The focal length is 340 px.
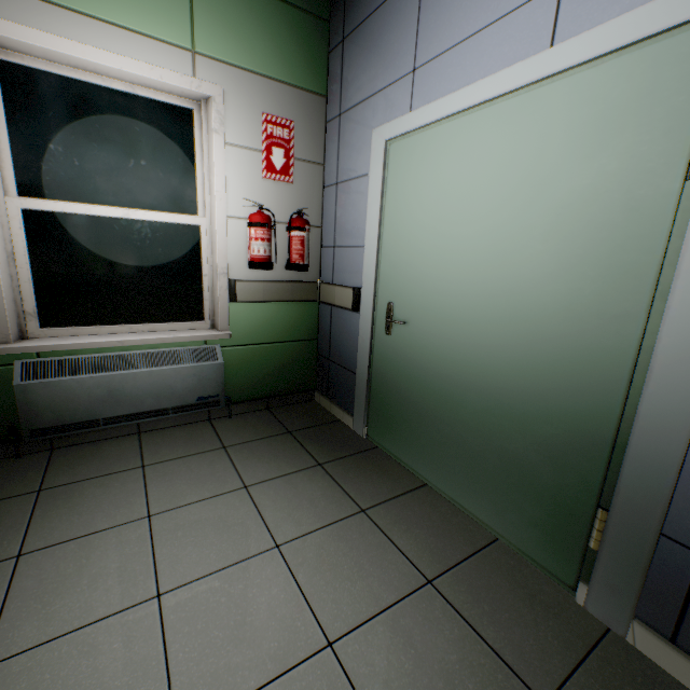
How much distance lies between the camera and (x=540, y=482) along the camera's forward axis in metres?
1.55

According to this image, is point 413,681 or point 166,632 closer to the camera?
point 413,681

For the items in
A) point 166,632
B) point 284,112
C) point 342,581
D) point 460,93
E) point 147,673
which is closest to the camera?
point 147,673

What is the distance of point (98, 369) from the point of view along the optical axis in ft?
7.48

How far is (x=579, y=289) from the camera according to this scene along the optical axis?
1351mm

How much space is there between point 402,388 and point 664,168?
1585mm

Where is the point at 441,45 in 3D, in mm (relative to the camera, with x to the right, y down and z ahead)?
(507, -1573, 1813)

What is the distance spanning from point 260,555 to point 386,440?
116 cm

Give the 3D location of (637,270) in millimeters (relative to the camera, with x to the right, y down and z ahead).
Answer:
(1013, -259, 1194)

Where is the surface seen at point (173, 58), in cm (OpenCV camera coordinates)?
(-109, -182, 220)

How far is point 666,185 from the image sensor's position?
111 centimetres

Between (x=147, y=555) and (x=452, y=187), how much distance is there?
231 centimetres

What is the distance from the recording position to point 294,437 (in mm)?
2650

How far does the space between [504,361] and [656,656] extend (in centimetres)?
117

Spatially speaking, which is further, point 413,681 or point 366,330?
point 366,330

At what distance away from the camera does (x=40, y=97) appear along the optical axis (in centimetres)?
204

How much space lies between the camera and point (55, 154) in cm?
213

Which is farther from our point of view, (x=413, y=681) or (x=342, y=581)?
(x=342, y=581)

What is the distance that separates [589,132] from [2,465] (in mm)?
3482

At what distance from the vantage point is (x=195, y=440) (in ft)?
8.29

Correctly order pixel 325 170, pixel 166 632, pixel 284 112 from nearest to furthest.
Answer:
pixel 166 632, pixel 284 112, pixel 325 170

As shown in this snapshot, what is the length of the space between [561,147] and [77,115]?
272 centimetres

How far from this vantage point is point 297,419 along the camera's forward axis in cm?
293
